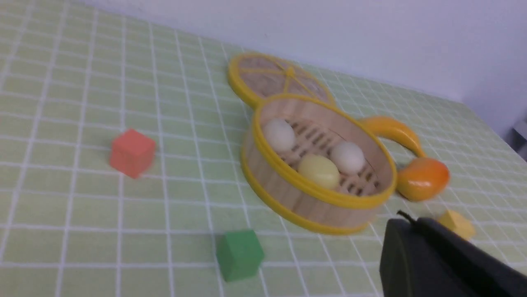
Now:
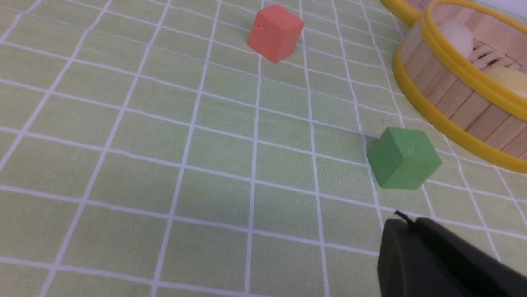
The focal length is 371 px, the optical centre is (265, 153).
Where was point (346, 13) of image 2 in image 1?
[201, 109]
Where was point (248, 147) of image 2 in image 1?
[111, 275]
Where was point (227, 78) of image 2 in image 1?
[91, 208]
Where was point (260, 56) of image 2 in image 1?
[121, 174]
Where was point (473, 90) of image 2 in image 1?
[289, 183]
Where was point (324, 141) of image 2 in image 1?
[179, 249]
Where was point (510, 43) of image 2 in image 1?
[330, 122]
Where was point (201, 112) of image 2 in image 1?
[68, 250]
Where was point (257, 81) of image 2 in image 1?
[119, 203]
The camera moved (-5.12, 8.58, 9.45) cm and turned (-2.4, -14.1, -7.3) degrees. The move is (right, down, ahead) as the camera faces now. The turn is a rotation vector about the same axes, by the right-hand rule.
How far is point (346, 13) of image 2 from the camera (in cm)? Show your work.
Match in image 1: (201, 109)
Lens distortion: small
With the camera's turn undone = (201, 109) rotated by (2.4, 14.1, 7.3) degrees = (300, 92)
Disparity in y = 92 − 13 = 79 px
Pixels from centre = 92 − 153 = -61 px
Depth = (focal length × move down − pixels from centre × move ahead) ÷ disparity = (371 × 8.58 − (-61) × 9.45) ÷ 79 = (3183.18 − (-576.45)) ÷ 79 = 3759.63 ÷ 79 = 47.6 cm
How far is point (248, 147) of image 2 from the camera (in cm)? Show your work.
Match in image 1: (111, 275)
Lens distortion: small
With the camera's turn undone = (111, 275) rotated by (2.4, 14.1, 7.3) degrees = (199, 237)
Disparity in y = 237 − 147 = 90 px
Pixels from centre = 237 − 153 = 84 px
Depth = (focal length × move down − pixels from centre × move ahead) ÷ disparity = (371 × 8.58 − 84 × 9.45) ÷ 90 = (3183.18 − 793.8) ÷ 90 = 2389.38 ÷ 90 = 26.5 cm
